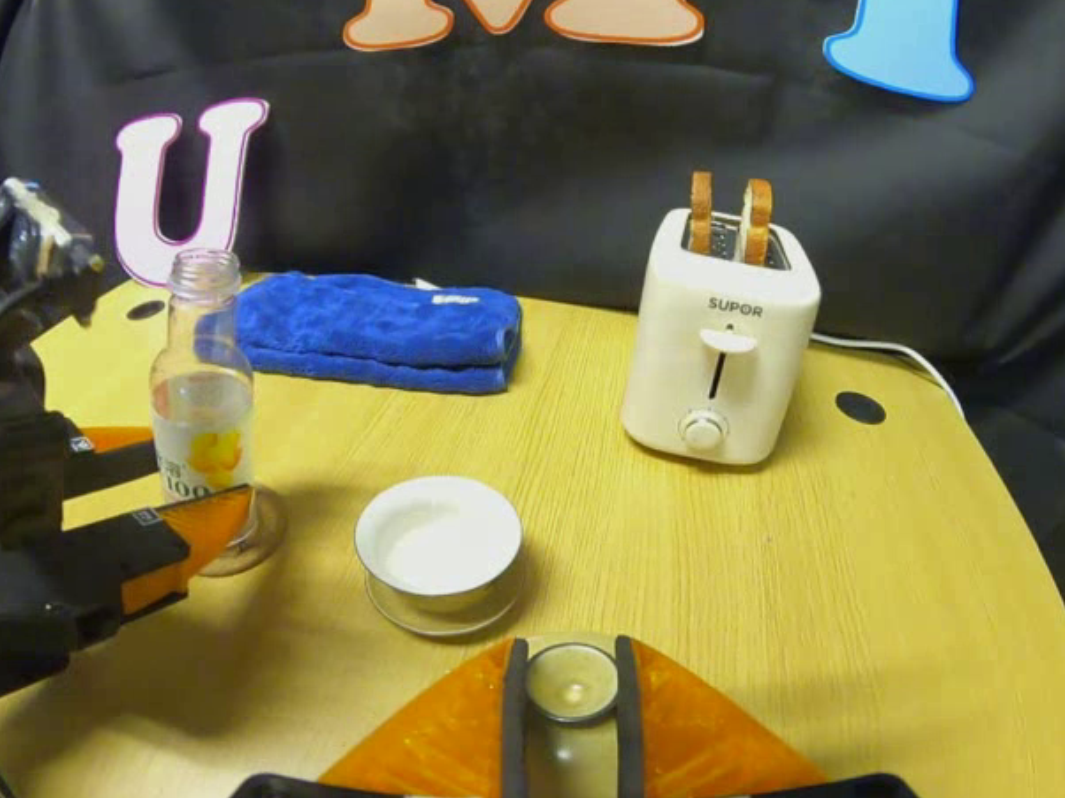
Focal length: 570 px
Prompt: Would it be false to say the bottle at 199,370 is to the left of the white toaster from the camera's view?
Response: no

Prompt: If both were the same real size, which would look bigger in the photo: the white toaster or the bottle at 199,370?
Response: the bottle

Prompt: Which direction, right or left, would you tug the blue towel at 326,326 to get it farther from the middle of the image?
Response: left

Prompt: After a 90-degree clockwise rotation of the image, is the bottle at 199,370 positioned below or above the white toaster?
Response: above

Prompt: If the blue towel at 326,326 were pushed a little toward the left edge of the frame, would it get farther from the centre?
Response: yes

